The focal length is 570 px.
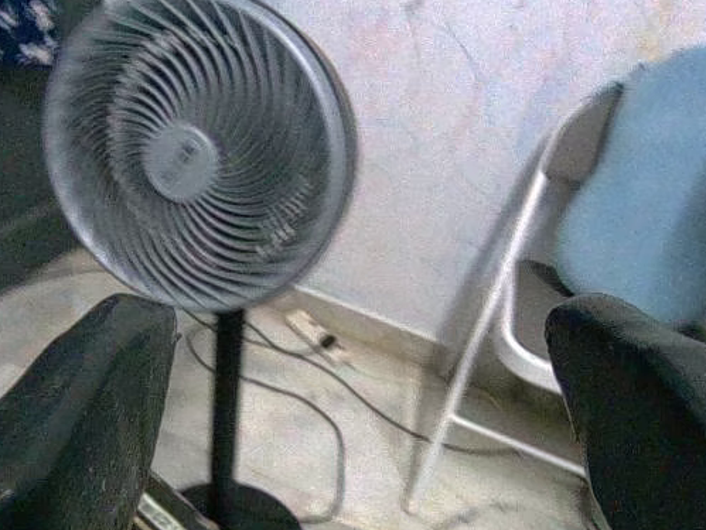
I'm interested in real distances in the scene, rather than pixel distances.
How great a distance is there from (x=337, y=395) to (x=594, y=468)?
3.560 feet

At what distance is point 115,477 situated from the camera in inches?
2.88

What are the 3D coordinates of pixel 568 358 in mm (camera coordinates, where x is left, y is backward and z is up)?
(-37, -99, -16)

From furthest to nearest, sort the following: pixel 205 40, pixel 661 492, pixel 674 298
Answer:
pixel 674 298
pixel 205 40
pixel 661 492

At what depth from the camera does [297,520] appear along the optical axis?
0.885 meters

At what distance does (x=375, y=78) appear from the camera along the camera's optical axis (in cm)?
109.6

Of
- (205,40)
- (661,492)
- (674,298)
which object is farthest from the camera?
(674,298)

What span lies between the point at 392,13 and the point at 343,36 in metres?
0.101

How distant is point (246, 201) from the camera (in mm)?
455

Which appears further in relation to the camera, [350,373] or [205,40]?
[350,373]

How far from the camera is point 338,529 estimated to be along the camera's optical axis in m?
0.912

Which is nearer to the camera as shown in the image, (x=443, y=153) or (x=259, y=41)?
(x=259, y=41)

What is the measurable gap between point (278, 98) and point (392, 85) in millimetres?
702

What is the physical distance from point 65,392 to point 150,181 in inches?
16.73

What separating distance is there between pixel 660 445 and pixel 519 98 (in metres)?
1.052

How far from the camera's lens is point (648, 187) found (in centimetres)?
91.9

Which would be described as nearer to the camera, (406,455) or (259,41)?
(259,41)

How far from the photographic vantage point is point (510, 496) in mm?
1040

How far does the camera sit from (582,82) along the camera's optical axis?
1005mm

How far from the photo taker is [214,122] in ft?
1.449

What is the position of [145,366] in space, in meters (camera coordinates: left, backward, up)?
(0.031, -0.083, -0.015)

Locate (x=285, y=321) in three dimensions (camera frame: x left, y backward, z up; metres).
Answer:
(0.158, -1.304, -0.131)

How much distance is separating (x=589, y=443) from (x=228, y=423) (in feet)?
2.157
